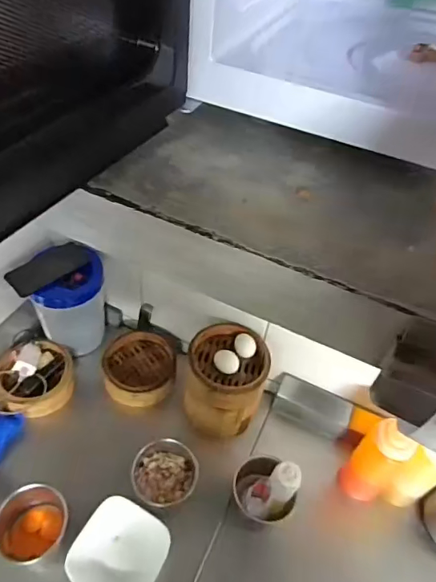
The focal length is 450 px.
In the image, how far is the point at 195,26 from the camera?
0.995 ft

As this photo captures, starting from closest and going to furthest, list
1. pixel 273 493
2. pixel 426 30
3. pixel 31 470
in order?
pixel 426 30, pixel 273 493, pixel 31 470

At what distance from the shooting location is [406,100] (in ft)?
1.081

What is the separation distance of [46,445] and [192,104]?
0.969m

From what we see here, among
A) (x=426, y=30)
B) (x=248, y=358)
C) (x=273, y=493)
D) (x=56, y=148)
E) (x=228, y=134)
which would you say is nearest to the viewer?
(x=56, y=148)

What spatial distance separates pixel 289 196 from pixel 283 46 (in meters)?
0.158

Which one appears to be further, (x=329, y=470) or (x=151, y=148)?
(x=329, y=470)

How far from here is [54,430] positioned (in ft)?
3.573

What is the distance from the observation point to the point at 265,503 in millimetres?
842

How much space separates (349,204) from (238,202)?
0.076m

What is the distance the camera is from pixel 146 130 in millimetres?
298

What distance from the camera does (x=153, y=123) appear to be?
0.303m

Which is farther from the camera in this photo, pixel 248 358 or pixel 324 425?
pixel 324 425

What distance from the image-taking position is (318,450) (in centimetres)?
112.4

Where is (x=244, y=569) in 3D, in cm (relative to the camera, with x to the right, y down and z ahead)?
(5.2, 54.0, 91.1)

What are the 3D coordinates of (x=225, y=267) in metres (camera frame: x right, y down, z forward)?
(0.005, -0.014, 0.271)

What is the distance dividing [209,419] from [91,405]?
0.357 metres

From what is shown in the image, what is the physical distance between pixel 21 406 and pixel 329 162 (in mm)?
865

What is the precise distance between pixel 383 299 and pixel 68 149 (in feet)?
0.631

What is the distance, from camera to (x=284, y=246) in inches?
10.67

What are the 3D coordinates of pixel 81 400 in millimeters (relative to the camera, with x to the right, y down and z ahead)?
(-339, 269, 1126)

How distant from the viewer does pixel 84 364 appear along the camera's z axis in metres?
1.132

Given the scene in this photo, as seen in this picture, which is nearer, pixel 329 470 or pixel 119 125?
pixel 119 125
